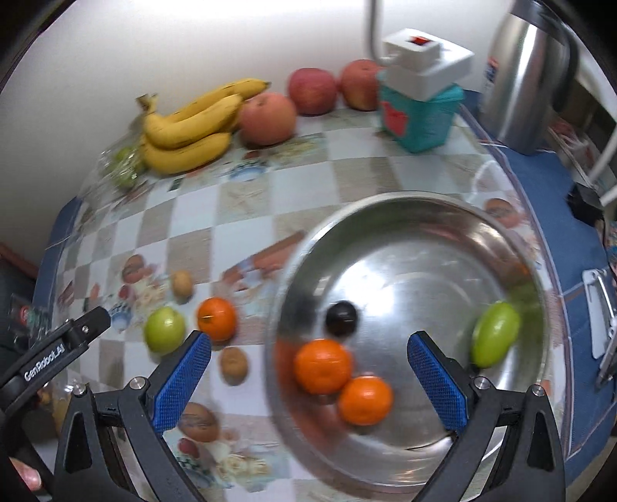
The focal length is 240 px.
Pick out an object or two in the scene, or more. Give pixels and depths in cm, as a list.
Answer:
- steel bowl [424, 216]: 18.3 cm
- table [247, 201]: 24.4 cm

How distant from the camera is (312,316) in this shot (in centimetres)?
18.4

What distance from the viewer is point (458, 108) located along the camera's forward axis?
0.179 metres

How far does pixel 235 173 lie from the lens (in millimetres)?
265

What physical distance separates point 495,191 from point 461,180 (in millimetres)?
47

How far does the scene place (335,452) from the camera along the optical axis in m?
0.127

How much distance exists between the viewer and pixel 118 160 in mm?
329

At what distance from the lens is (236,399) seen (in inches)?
6.81

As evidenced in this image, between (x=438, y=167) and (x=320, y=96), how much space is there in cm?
17.7

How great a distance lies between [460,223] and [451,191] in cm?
5.9

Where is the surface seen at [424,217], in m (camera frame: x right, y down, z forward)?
(0.101, -0.042, 0.183)

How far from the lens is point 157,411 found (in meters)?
0.055

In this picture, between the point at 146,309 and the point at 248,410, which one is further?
the point at 146,309

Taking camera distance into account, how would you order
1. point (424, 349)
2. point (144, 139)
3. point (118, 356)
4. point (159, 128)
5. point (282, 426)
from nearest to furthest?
point (424, 349)
point (282, 426)
point (118, 356)
point (159, 128)
point (144, 139)

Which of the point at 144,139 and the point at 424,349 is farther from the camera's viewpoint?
the point at 144,139

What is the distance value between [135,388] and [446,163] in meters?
0.322

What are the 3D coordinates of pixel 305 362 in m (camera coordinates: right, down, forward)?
(-0.001, 0.063, 0.147)

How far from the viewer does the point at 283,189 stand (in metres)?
0.242
